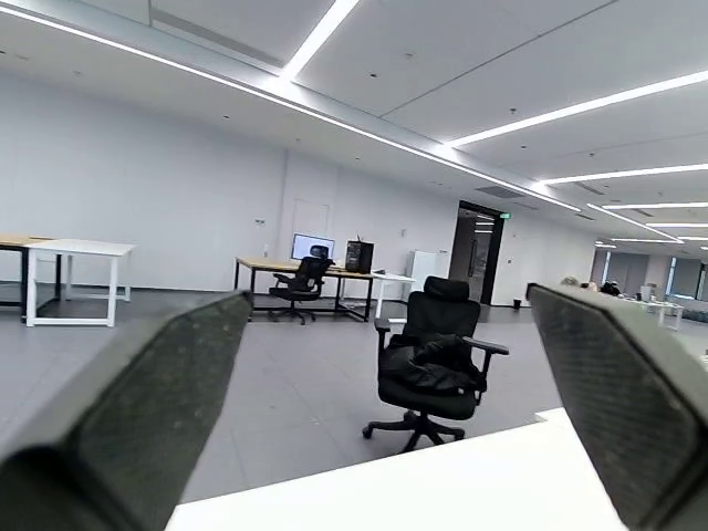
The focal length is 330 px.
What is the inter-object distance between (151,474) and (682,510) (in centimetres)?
8.8

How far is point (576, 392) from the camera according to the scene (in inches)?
2.89

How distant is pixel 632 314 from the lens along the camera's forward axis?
0.215 ft

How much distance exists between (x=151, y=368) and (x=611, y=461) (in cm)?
8.8

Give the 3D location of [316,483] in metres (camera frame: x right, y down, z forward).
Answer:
(-0.059, 0.253, 0.424)

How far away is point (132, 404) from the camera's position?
0.180ft

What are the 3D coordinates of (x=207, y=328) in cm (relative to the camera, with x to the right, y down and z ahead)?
(-3.5, 1.0, 7.6)

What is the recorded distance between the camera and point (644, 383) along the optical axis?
5.7 cm

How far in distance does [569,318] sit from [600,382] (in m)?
0.01

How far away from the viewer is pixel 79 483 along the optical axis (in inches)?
1.82

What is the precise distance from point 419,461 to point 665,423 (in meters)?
0.52

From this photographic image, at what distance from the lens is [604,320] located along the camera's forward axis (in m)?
0.07

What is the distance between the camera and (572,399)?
0.07 meters

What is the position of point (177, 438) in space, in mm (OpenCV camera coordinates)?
(-36, 30, 65)

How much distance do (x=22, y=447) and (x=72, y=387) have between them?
1.1 cm

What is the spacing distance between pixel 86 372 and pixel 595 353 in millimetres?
92

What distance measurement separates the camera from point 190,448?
0.226ft

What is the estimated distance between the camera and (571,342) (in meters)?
0.07
